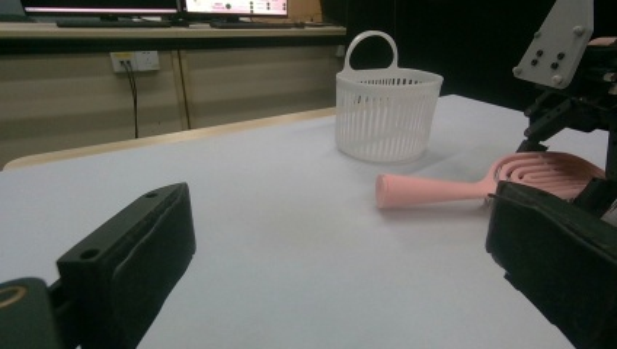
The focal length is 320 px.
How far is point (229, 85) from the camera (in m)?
1.552
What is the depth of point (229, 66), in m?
1.513
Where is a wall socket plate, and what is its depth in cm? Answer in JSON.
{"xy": [141, 60], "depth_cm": 125.9}
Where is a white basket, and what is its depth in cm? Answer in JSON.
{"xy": [386, 98], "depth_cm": 33.6}
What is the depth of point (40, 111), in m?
1.169
